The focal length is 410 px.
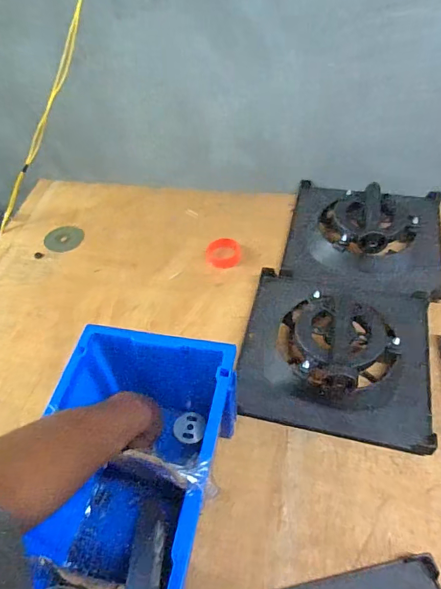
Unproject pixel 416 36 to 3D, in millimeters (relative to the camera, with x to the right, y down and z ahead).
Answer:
(329, -428, 774)

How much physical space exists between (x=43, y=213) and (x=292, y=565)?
88.3 centimetres

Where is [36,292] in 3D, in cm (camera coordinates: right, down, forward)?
(-38.0, 0.0, 83.5)

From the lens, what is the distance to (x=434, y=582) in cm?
45.4

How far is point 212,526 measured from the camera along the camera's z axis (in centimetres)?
51.4

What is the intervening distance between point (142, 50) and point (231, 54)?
17.1 centimetres

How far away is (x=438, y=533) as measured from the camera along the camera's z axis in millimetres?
513

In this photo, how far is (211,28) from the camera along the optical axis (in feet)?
2.74

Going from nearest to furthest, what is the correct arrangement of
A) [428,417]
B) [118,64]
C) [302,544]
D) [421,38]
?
[302,544]
[428,417]
[421,38]
[118,64]

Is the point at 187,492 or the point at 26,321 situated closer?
the point at 187,492

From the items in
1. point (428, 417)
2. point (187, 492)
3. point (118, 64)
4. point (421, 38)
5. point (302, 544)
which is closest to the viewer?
point (187, 492)

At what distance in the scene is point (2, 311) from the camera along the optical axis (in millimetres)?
795

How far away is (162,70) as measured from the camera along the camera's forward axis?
87.5cm

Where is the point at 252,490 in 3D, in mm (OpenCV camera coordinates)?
(44, 274, 549)

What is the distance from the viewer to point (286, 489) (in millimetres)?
551

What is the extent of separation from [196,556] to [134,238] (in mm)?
642

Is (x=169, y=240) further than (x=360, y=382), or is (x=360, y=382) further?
(x=169, y=240)

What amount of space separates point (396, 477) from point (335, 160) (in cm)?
65.2

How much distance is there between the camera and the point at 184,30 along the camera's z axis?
83.7 centimetres

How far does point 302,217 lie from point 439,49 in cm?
34.3

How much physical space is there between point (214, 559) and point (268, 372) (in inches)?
10.91

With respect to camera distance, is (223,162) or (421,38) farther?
(223,162)

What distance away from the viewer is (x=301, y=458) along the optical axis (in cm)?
58.0
